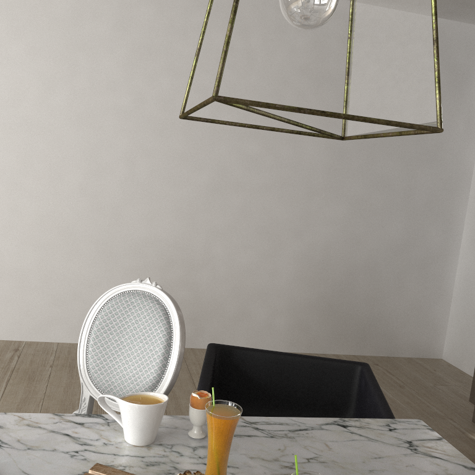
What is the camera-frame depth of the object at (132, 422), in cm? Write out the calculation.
Edge pixels: (97, 399), (167, 399)
Real size parallel to the image plane ~ 15.6 cm
Size in pixels = 167 - 97 = 70 px
Focal length ~ 550 px
Distance from the camera = focal length * real size / size in pixels = 550 * 15.6 / 70 = 122.6 cm
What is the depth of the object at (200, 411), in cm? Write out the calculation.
Edge pixels: (202, 390), (193, 438)
Real size parallel to the image plane ~ 11.2 cm
Size in pixels = sqrt((202 - 193)**2 + (438 - 390)**2) = 49 px
Distance from the camera = focal length * real size / size in pixels = 550 * 11.2 / 49 = 125.7 cm
